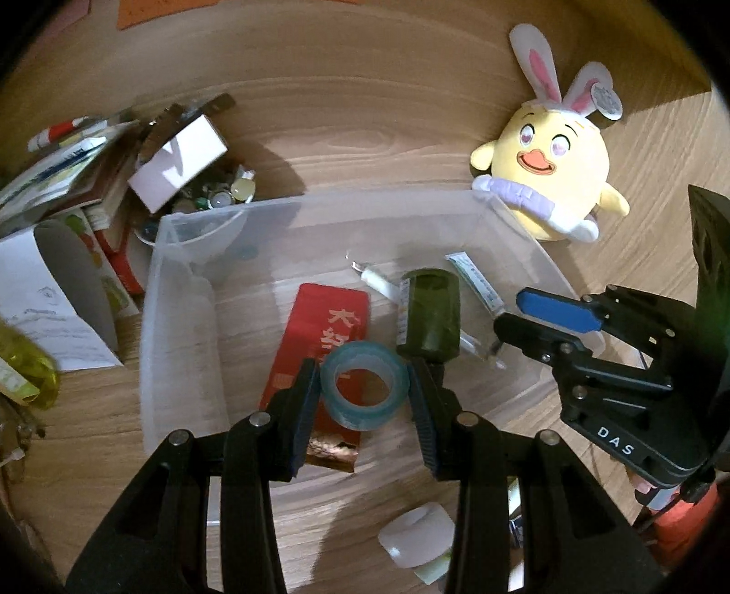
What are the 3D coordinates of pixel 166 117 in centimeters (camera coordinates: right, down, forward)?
(-13.3, -12.0, 12.3)

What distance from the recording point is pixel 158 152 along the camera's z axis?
131 mm

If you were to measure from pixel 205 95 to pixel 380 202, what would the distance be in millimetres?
180

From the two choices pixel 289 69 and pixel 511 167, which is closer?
pixel 289 69

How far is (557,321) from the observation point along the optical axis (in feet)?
0.48

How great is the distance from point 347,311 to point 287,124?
0.18 m

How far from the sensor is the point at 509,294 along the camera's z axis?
0.22m

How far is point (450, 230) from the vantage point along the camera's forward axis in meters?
0.24

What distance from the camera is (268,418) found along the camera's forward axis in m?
0.07

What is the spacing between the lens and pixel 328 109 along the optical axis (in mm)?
224

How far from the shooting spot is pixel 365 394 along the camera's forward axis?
17.5 cm

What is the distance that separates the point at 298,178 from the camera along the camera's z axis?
0.27 meters

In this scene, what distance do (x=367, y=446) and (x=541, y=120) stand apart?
354mm

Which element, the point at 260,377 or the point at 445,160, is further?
the point at 445,160

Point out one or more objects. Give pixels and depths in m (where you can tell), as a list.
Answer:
- white roll [418,535]: 0.098 m
- red packet [324,338]: 0.182 m
- blue tape roll [364,391]
- pen [379,281]: 0.216 m
- clear plastic bin [183,293]

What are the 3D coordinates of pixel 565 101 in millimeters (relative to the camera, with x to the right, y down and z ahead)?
(248, -242, 215)

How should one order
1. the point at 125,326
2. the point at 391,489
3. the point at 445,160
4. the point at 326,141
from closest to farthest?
1. the point at 391,489
2. the point at 125,326
3. the point at 326,141
4. the point at 445,160

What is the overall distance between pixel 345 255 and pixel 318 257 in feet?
0.07
